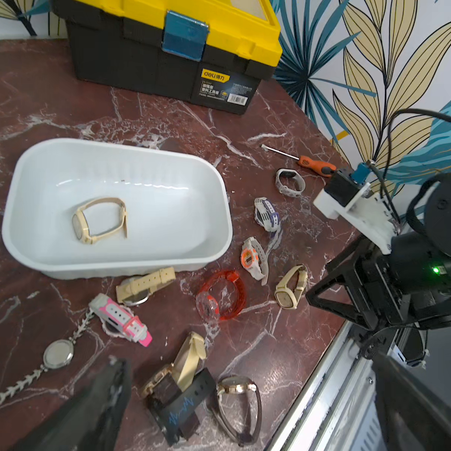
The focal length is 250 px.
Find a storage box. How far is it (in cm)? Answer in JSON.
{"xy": [192, 50], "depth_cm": 42.6}
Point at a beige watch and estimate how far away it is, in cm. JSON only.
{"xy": [80, 223], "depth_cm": 30.8}
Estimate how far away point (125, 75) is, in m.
0.45
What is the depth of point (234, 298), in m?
0.38
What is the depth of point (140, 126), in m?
0.46
